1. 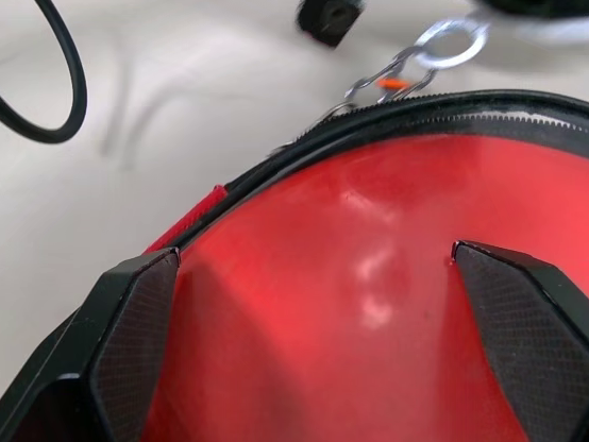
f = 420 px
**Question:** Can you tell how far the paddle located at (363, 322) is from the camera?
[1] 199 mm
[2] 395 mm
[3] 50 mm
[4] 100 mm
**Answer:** [4] 100 mm

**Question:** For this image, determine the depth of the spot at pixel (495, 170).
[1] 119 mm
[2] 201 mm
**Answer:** [1] 119 mm

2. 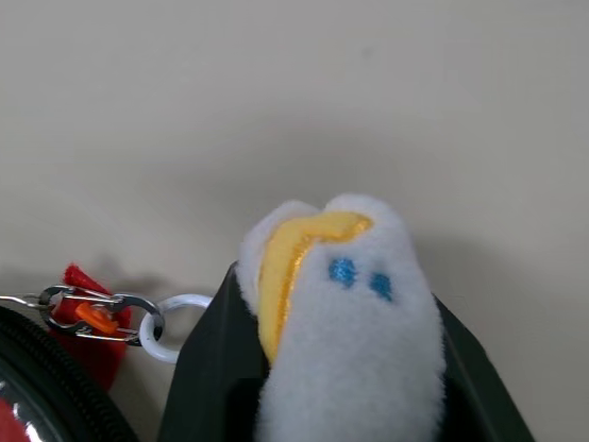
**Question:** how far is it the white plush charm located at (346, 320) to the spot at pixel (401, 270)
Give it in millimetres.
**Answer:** 14 mm

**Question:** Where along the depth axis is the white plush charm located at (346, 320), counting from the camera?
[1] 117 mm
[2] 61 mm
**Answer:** [2] 61 mm

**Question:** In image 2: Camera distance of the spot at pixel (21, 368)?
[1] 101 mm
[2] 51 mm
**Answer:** [1] 101 mm

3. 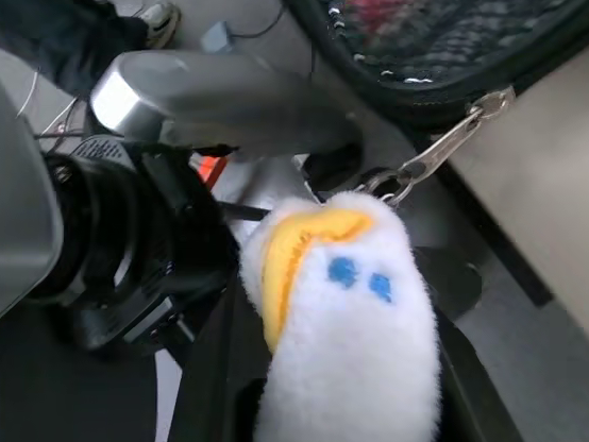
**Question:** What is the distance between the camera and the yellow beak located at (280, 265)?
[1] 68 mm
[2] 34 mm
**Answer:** [1] 68 mm

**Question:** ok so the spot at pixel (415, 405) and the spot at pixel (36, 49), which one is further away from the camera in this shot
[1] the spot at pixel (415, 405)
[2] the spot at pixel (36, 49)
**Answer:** [2] the spot at pixel (36, 49)

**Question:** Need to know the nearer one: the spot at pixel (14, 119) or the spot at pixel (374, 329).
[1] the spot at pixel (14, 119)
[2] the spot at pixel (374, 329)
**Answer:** [2] the spot at pixel (374, 329)

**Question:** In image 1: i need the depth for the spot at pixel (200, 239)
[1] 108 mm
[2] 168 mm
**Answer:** [1] 108 mm

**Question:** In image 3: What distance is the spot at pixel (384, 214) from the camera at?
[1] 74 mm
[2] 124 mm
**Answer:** [1] 74 mm

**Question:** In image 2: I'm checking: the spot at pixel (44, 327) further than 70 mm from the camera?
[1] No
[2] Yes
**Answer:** [2] Yes

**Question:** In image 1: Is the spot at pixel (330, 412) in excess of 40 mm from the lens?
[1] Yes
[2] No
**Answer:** [1] Yes

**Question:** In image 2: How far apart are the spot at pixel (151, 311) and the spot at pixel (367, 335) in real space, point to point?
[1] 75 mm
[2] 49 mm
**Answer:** [1] 75 mm

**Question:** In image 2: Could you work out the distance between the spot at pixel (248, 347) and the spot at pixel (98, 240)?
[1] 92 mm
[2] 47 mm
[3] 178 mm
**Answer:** [1] 92 mm

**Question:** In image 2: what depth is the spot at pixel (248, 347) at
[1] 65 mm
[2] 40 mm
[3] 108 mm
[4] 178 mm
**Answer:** [1] 65 mm

